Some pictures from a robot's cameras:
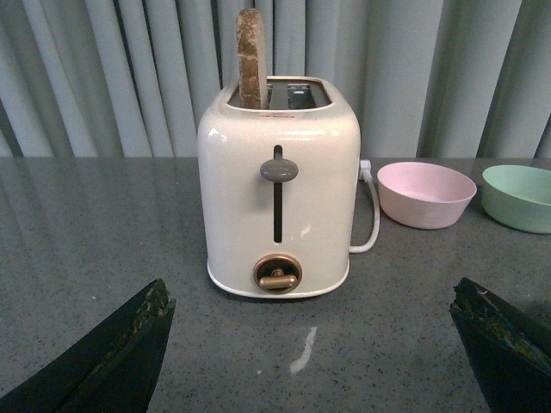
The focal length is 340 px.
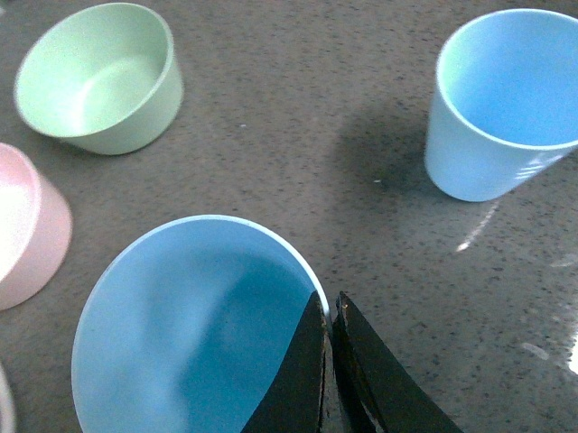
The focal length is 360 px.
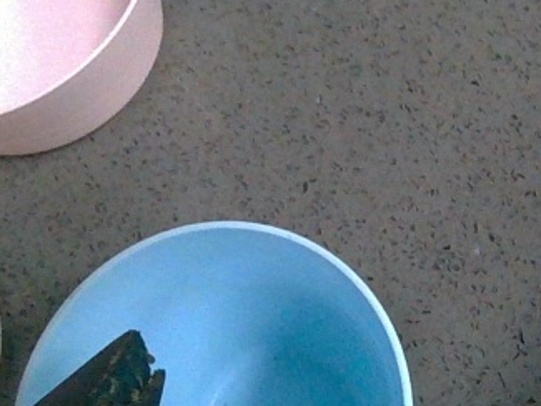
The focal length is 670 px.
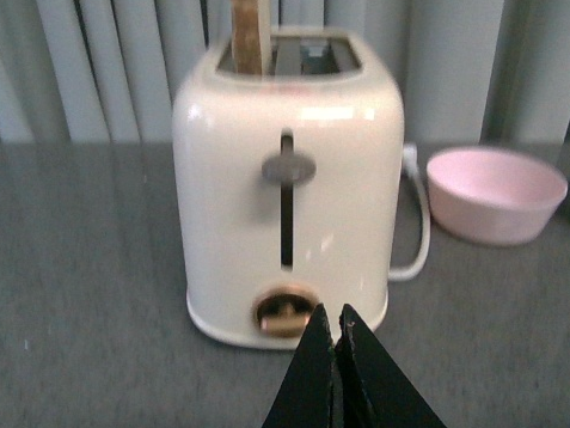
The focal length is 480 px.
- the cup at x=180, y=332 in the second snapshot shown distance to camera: 146 millimetres
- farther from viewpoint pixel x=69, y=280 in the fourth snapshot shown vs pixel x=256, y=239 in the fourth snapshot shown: pixel x=69, y=280 in the fourth snapshot shown
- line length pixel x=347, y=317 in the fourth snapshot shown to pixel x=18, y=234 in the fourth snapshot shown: 417 millimetres
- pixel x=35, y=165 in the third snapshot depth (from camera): 256 millimetres
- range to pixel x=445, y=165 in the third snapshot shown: 226 millimetres
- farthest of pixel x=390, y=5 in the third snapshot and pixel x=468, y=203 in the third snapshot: pixel x=390, y=5 in the third snapshot
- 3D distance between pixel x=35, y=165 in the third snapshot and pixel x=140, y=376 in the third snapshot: 179 millimetres
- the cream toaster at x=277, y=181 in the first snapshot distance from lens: 213 millimetres
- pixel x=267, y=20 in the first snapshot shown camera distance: 505 millimetres
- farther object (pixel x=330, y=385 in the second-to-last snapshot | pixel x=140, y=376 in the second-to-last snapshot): pixel x=330, y=385 in the second-to-last snapshot
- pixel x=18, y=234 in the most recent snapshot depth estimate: 423 millimetres
